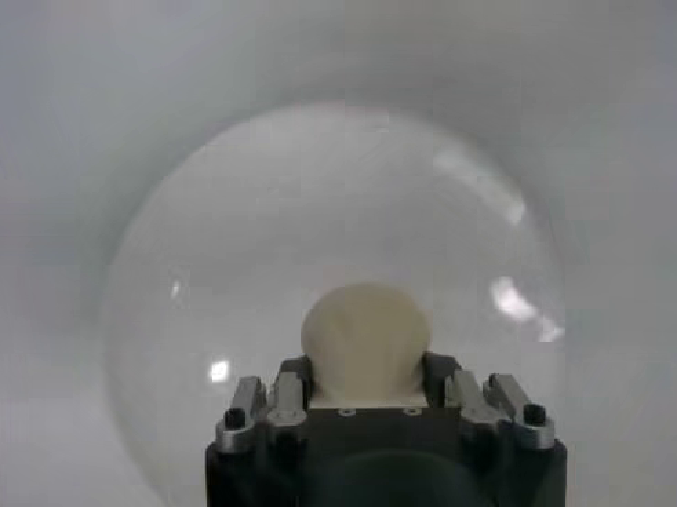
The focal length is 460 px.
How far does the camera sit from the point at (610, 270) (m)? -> 0.342 m
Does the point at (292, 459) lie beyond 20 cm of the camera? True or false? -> False
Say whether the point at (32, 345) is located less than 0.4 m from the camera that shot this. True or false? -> True
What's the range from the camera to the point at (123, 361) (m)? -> 0.297 m
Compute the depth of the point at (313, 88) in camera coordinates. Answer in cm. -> 31.7 cm
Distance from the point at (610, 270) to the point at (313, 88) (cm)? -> 26.0 cm
